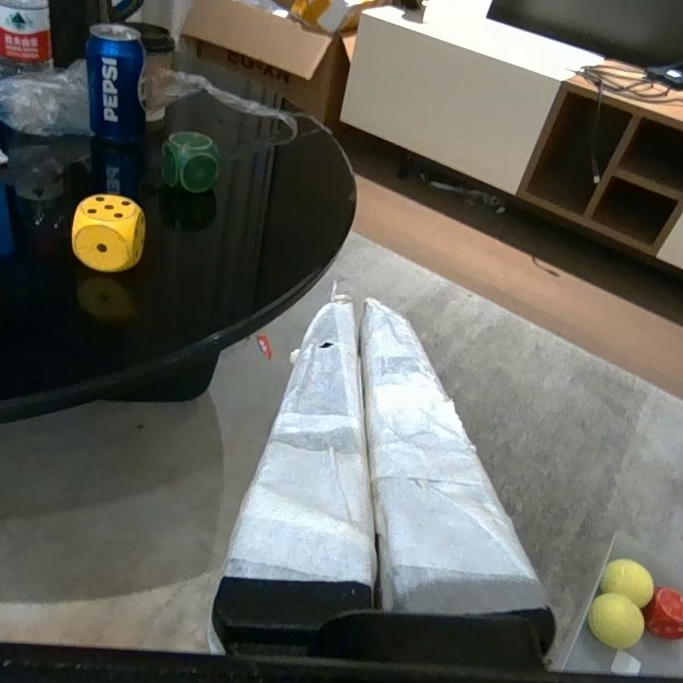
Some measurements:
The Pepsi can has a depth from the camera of 68 cm.
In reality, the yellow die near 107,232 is 6 cm wide.
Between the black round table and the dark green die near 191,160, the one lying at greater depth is the dark green die.
